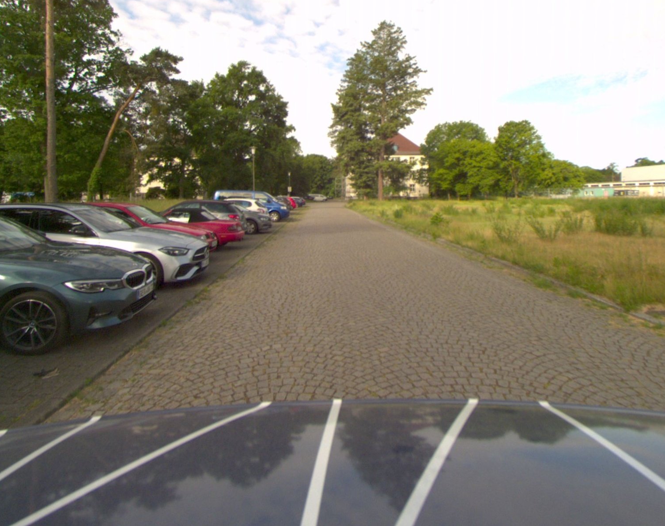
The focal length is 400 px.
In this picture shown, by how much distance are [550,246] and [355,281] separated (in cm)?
752

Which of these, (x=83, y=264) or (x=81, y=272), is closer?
(x=81, y=272)

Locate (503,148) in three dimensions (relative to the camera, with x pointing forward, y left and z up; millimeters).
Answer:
(52680, -23390, 15569)

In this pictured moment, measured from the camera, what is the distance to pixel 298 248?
41.7 ft

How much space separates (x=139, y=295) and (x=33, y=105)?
47.1 metres

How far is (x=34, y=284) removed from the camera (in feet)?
13.7

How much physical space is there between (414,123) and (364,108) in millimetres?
9691

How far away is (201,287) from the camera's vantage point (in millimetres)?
7763

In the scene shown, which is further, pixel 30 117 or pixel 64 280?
pixel 30 117

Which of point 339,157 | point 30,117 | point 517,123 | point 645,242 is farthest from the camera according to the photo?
point 339,157

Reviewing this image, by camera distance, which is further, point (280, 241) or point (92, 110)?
point (92, 110)

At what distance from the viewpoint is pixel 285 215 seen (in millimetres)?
24906

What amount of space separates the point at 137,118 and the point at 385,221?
37968 millimetres

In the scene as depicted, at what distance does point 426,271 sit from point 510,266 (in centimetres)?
188

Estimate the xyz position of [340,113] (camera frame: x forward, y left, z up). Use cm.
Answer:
(6296, -134, 2448)

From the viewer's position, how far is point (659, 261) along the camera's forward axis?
29.7 ft

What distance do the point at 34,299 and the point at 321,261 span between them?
6667 mm

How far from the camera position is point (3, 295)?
159 inches

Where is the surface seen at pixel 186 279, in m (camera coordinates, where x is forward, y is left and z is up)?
(7.10, 2.50, -0.26)

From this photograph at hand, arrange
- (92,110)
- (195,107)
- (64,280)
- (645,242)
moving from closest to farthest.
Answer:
(64,280) < (645,242) < (92,110) < (195,107)

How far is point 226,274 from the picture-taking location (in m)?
9.07

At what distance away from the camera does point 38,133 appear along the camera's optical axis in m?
41.2

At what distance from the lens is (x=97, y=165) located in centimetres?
4461
